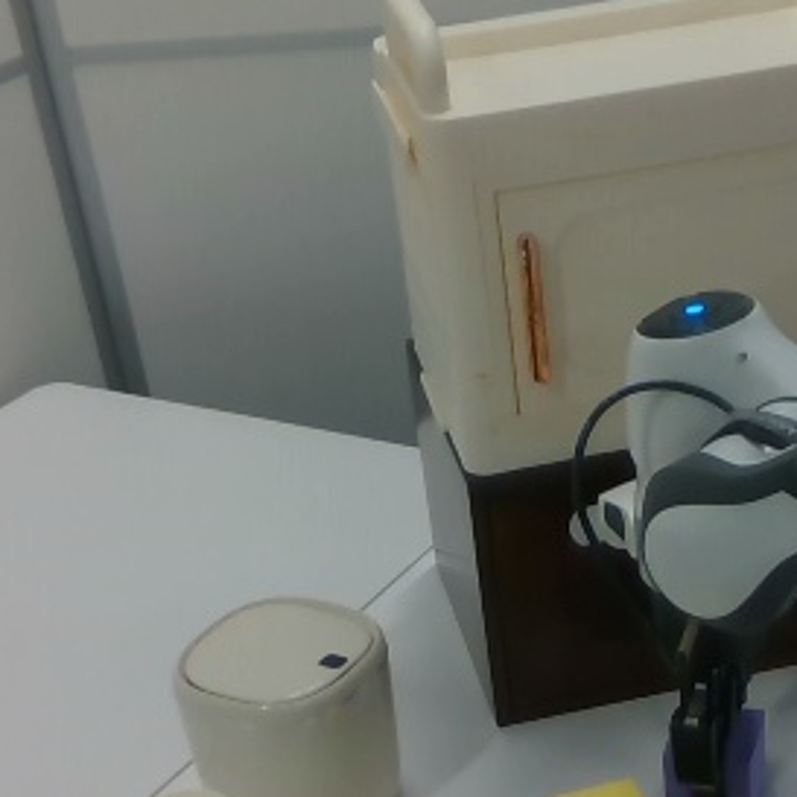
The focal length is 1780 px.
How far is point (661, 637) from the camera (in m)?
1.13
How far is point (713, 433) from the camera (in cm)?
101.4
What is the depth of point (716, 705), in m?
1.13
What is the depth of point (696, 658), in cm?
111.5
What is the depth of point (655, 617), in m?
1.12
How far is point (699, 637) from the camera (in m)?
1.10
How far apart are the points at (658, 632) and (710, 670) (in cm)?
4.1
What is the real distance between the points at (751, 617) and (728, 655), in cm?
17.8
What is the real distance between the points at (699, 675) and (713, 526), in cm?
22.7
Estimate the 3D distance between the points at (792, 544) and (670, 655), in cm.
24.7
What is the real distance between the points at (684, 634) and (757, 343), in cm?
20.4
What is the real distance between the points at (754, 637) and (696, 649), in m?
0.04
